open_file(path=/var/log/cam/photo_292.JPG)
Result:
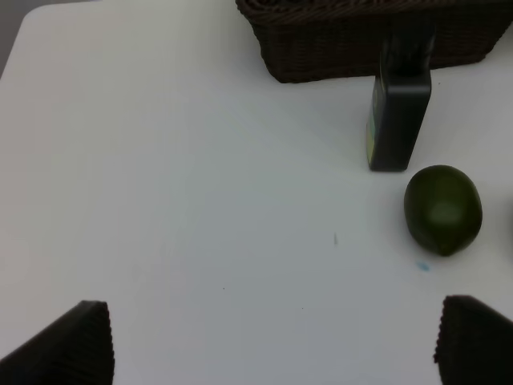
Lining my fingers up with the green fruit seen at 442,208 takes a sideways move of 0.135 metres to the right.
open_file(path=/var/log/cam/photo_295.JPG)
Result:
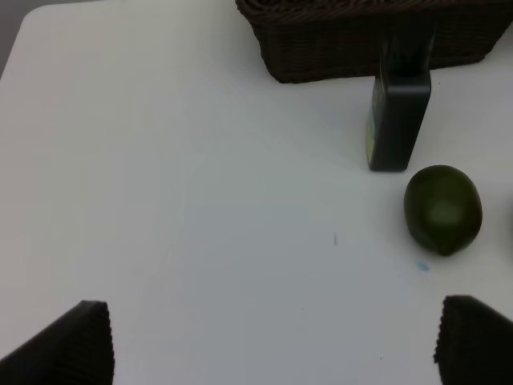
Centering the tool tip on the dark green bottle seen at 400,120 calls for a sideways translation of 0.109 metres to the right.
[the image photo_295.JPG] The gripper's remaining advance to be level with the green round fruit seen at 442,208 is 0.232 metres.
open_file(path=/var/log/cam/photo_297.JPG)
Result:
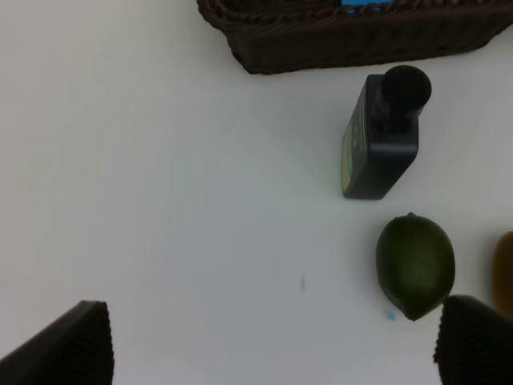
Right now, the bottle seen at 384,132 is 0.234 metres from the gripper tips.
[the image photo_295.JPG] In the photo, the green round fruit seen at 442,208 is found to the right of the gripper.
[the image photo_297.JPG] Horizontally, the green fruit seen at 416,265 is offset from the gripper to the right.
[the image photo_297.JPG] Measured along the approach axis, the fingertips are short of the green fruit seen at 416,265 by 0.210 metres.
